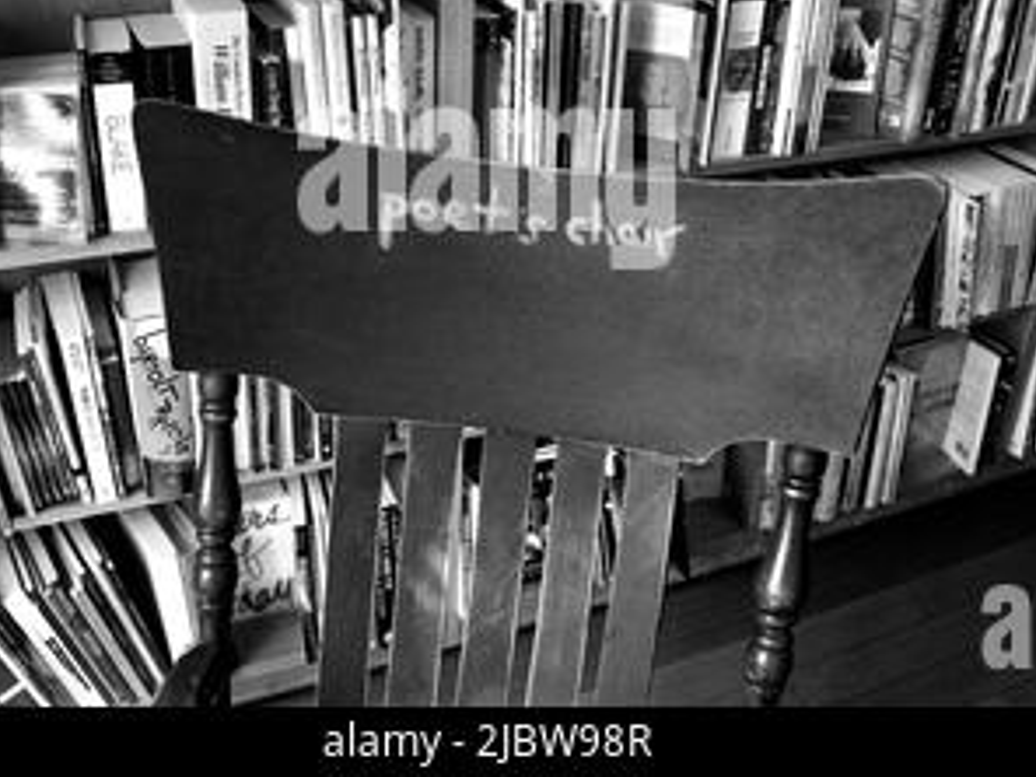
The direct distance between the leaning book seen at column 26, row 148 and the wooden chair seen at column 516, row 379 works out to 0.537 m.
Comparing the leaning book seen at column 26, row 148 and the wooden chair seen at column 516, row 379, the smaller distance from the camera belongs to the wooden chair.
